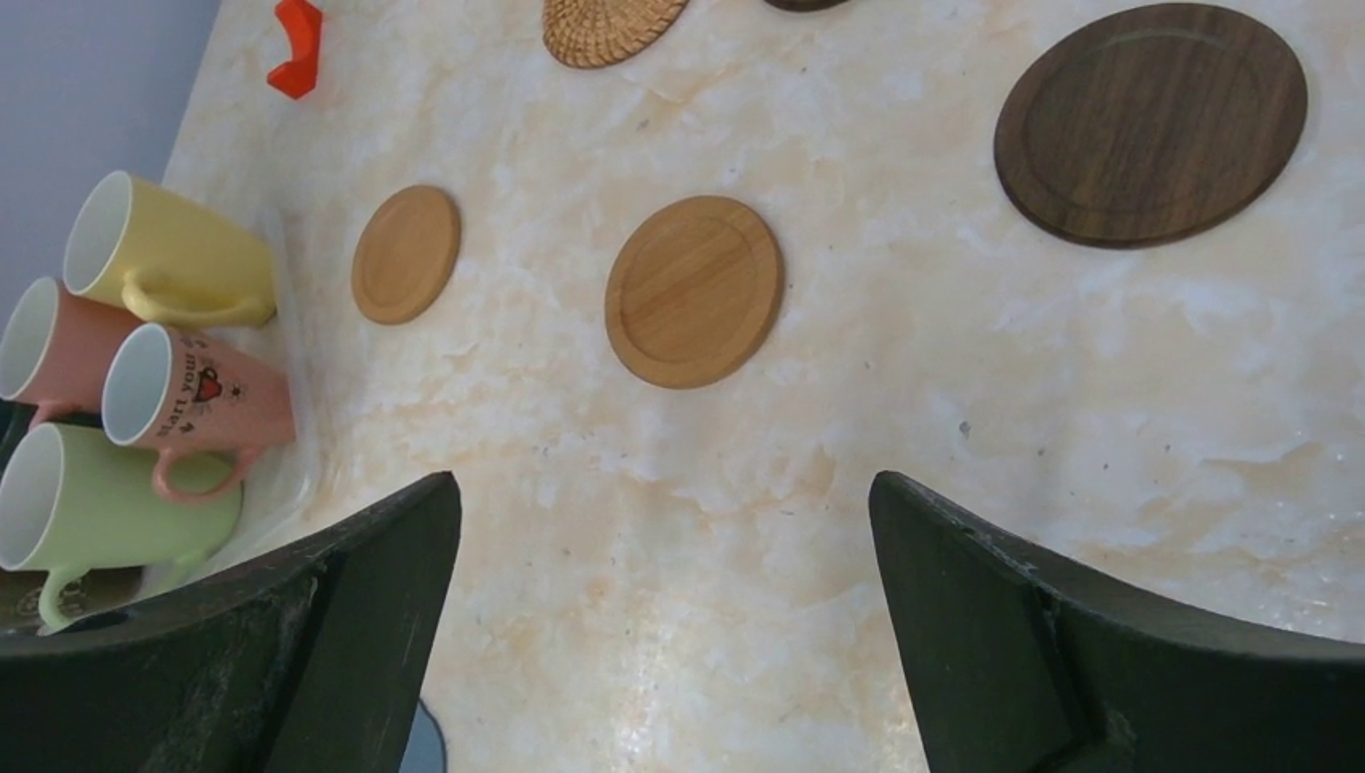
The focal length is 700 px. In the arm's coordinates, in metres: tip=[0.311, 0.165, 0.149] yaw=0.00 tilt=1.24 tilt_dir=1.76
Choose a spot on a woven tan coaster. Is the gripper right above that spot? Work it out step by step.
Woven tan coaster: at (599, 31)
Going straight down, the gripper lands at: (847, 545)
Offset right in the image ≈ -0.112 m
Offset up in the image ≈ 0.283 m
Image right, in the arm's axes = (cos(yaw), sin(yaw)) = (cos(0.00), sin(0.00)) = (1.000, 0.000)
Image up, in the arm's axes = (-sin(yaw), cos(yaw)) = (0.000, 1.000)
Move = offset right × image right + offset up × image up = -0.112 × (1.000, 0.000) + 0.283 × (0.000, 1.000) = (-0.112, 0.283) m
Goal = tip + move = (0.311, 0.165) + (-0.112, 0.283) = (0.199, 0.448) m
Length of the move = √((-0.112)² + 0.283²) = 0.304 m
Lined up (within 0.02 m)? 0.304 ≥ 0.02, so no
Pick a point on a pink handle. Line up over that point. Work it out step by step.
Pink handle: at (173, 454)
Going straight down, the gripper lands at: (847, 545)
Offset right in the image ≈ -0.357 m
Offset up in the image ≈ 0.061 m
Image right, in the arm's axes = (cos(yaw), sin(yaw)) = (cos(0.00), sin(0.00)) = (1.000, 0.000)
Image up, in the arm's axes = (-sin(yaw), cos(yaw)) = (0.000, 1.000)
Move = offset right × image right + offset up × image up = -0.357 × (1.000, 0.000) + 0.061 × (0.000, 1.000) = (-0.357, 0.061) m
Goal = tip + move = (0.311, 0.165) + (-0.357, 0.061) = (-0.046, 0.226) m
Length of the move = √((-0.357)² + 0.061²) = 0.362 m
Lined up before moving (within 0.02 m)? 0.362 ≥ 0.02, so no
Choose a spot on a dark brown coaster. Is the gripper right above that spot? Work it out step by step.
Dark brown coaster: at (1153, 113)
Going straight down, the gripper lands at: (847, 545)
Offset right in the image ≈ 0.122 m
Offset up in the image ≈ 0.138 m
Image right, in the arm's axes = (cos(yaw), sin(yaw)) = (cos(0.00), sin(0.00)) = (1.000, 0.000)
Image up, in the arm's axes = (-sin(yaw), cos(yaw)) = (0.000, 1.000)
Move = offset right × image right + offset up × image up = 0.122 × (1.000, 0.000) + 0.138 × (0.000, 1.000) = (0.122, 0.138) m
Goal = tip + move = (0.311, 0.165) + (0.122, 0.138) = (0.433, 0.303) m
Length of the move = √(0.122² + 0.138²) = 0.184 m
Lined up (within 0.02 m)? 0.184 ≥ 0.02, so no
